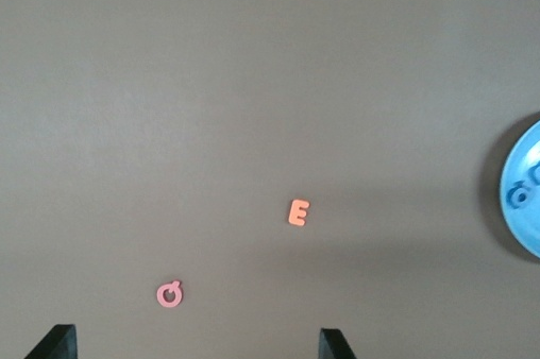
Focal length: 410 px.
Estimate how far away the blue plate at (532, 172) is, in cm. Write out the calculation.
True size ≈ 14.9 cm
Edge pixels: (530, 129), (530, 251)
Size in pixels = 251 - 129 = 122 px
Distance from the camera = focal length * true size / size in pixels = 410 * 14.9 / 122 = 50.1 cm
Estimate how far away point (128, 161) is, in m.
0.538
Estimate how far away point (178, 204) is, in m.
0.540
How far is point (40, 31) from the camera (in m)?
0.527
